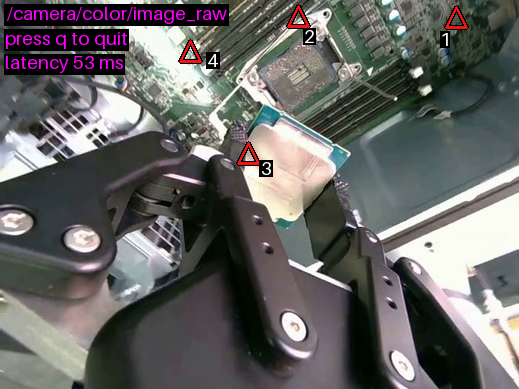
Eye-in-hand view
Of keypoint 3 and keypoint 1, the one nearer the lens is keypoint 3.
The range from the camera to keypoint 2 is 10.8 in.
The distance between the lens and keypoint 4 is 11.6 in.
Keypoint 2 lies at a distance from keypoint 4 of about 4.0 in.
